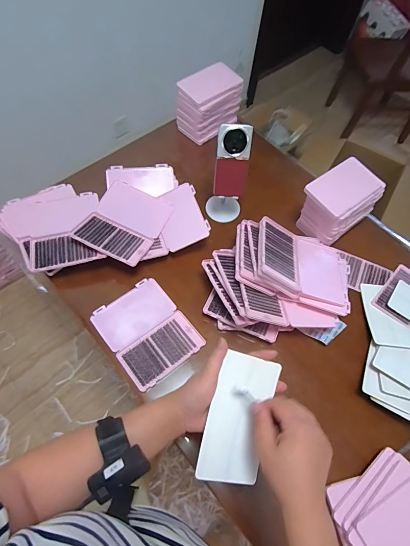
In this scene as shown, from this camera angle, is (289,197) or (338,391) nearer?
(338,391)

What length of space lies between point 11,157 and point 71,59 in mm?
524

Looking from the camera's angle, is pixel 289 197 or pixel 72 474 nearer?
pixel 72 474

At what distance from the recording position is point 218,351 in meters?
0.45

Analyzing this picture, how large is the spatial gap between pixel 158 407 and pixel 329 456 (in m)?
0.23

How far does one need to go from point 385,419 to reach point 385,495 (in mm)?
153

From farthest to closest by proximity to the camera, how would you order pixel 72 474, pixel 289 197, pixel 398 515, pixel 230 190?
pixel 289 197 > pixel 230 190 > pixel 398 515 > pixel 72 474

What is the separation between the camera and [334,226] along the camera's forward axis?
82.2cm

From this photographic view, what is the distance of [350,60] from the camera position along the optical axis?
2387mm

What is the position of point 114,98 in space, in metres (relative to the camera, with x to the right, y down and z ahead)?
(-0.483, -0.920, 1.752)

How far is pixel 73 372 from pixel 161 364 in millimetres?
981

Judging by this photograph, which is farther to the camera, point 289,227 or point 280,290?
point 289,227

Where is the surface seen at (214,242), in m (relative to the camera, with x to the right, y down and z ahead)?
(0.025, -0.081, 0.897)

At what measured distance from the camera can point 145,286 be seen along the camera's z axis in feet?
2.66

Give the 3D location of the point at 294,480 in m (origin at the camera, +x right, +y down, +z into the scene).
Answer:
(0.101, 0.236, 0.358)

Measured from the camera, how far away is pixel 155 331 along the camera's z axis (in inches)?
29.82

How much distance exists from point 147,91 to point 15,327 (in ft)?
4.82

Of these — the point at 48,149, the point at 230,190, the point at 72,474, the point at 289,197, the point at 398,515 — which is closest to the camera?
the point at 72,474

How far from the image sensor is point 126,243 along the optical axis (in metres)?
0.81

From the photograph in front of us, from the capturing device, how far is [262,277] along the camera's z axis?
2.358ft

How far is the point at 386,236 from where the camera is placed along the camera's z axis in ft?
3.18

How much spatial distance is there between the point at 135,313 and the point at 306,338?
1.364ft

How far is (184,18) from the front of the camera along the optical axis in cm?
174.4
